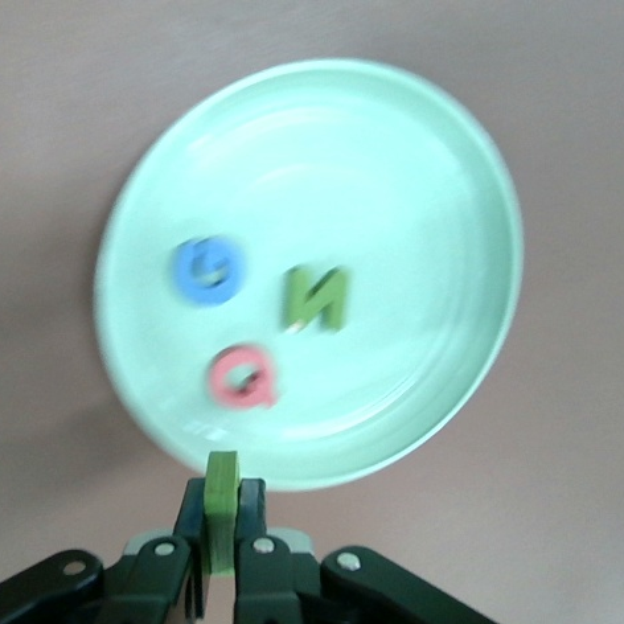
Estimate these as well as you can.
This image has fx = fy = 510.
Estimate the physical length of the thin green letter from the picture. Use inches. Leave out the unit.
1.3
